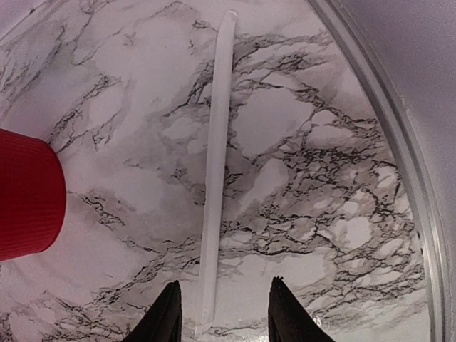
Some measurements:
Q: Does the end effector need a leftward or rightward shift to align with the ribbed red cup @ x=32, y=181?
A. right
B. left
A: B
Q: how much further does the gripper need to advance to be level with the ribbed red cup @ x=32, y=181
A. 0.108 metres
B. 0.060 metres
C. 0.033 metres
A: B
